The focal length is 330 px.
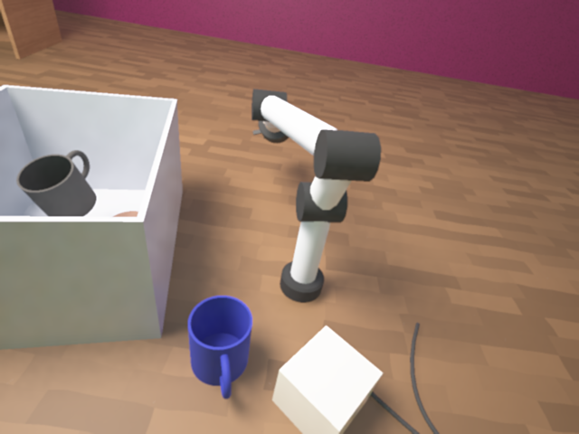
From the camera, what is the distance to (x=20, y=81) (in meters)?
1.20

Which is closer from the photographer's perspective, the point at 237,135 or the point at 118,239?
the point at 118,239

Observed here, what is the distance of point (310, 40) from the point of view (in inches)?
94.00

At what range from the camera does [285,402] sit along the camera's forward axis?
413 millimetres

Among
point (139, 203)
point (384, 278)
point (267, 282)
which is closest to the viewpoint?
point (267, 282)

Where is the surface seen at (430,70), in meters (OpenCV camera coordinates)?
(1.046, -1.094, 2.445)

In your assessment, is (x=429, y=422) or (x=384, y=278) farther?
(x=384, y=278)

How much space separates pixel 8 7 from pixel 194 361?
1682 mm

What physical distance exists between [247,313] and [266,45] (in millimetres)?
2431

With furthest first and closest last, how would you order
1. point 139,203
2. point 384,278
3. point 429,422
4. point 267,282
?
point 139,203 → point 384,278 → point 267,282 → point 429,422

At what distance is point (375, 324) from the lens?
0.56 metres

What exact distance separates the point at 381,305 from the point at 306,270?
6.45 inches

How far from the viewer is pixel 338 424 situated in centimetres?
35.3

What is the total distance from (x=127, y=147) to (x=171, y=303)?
14.42 inches

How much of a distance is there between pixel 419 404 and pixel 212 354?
0.969ft

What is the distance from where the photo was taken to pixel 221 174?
881mm

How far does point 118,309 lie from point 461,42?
2742 mm

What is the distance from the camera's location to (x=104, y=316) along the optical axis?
0.44 metres

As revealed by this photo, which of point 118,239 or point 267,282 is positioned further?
point 267,282

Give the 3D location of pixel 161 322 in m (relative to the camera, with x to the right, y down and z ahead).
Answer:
(-0.190, 0.156, 0.487)

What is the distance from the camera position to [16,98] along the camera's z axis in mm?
609

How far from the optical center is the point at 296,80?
1778 millimetres

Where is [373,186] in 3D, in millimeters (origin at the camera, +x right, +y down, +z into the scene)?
(241, -87, 948)
